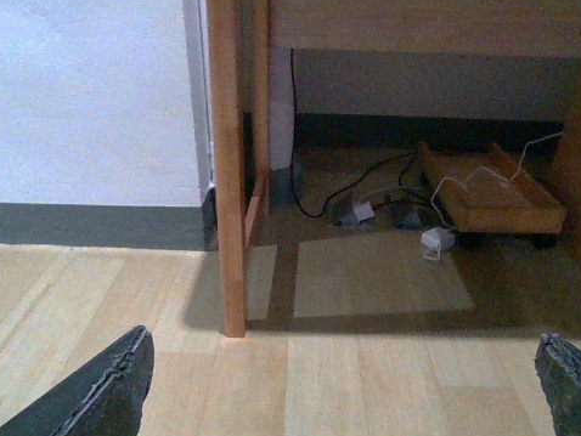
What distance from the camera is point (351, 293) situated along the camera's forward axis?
97.4 cm

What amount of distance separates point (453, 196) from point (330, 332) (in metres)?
0.508

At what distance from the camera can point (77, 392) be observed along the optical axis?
7.6cm

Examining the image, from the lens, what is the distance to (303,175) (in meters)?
1.434

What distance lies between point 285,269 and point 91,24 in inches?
23.56

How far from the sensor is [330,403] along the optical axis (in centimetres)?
72.4

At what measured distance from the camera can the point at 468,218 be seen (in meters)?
1.084

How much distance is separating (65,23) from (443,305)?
89.1cm

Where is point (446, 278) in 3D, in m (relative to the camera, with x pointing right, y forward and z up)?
(0.333, 1.022, -0.130)

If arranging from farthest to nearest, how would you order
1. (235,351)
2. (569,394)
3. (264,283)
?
(264,283)
(235,351)
(569,394)

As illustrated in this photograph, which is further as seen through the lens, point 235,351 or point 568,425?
point 235,351

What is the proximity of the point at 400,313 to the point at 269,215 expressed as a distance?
18.29 inches

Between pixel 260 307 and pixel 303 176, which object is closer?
pixel 260 307

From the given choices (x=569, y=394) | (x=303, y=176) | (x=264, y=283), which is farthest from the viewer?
(x=303, y=176)

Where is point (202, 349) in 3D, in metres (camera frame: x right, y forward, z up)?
(-0.152, 0.828, -0.227)

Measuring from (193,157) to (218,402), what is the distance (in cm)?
53.3

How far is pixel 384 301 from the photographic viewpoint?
3.124ft

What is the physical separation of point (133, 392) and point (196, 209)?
1023 millimetres

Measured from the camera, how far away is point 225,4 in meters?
0.617

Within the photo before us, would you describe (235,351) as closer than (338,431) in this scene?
No

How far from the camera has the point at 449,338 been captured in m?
0.859

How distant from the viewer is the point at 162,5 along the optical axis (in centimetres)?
92.4

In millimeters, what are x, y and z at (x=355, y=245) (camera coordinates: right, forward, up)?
(153, 1135, -67)
